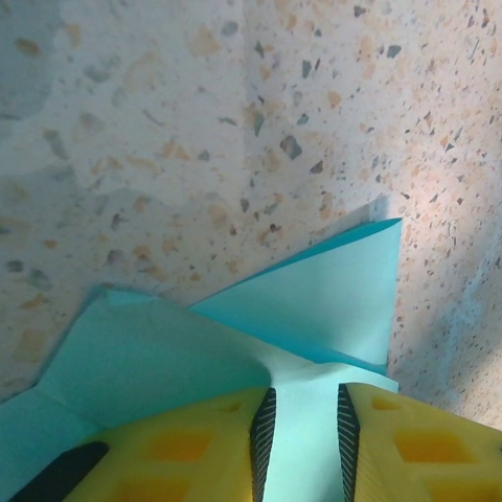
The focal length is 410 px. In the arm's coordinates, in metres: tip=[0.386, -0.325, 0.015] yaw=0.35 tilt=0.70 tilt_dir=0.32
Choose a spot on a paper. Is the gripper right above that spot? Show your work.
Paper: at (140, 356)
Going straight down, the gripper lands at: (290, 388)
Gap right in the picture ≈ -0.030 m
Gap up in the picture ≈ 0.028 m
Picture right, in the arm's axes = (cos(yaw), sin(yaw)) = (cos(0.35), sin(0.35)) = (0.939, 0.343)
Picture up, in the arm's axes = (-sin(yaw), cos(yaw)) = (-0.343, 0.939)
Move = gap right × picture right + gap up × picture up = -0.030 × (0.939, 0.343) + 0.028 × (-0.343, 0.939) = (-0.038, 0.016) m
Target = tip + move = (0.386, -0.325) + (-0.038, 0.016) = (0.348, -0.309) m
Distance to move = √((-0.038)² + 0.016²) = 0.041 m
Lined up (within 0.02 m)? 0.041 ≥ 0.02, so no
